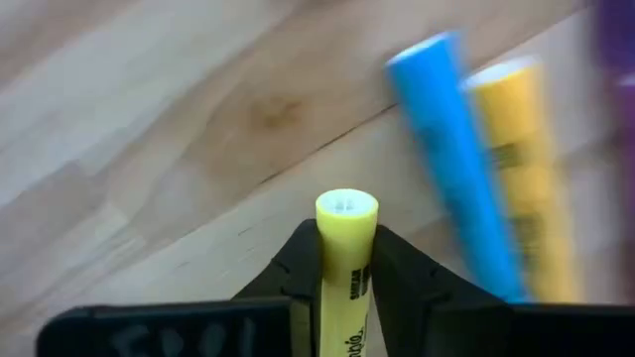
To group a napkin with the yellow-orange marker at column 521, row 170, which side of the photo, right or left, should it be placed on?
(A) right (B) left
A
Is the x-value of the blue marker at column 455, row 158 larger than that of the bright yellow marker at column 345, row 260 in the image?
(A) no (B) yes
B
If the yellow-orange marker at column 521, row 170 were slid sideways to the nearer side edge of the photo, which edge would it reach, right or left?
(A) left (B) right
B
If the blue marker at column 455, row 158 is going to bump into the bright yellow marker at column 345, row 260 by moving sideways, it has to move which way in the picture, left or right?
(A) right (B) left
B
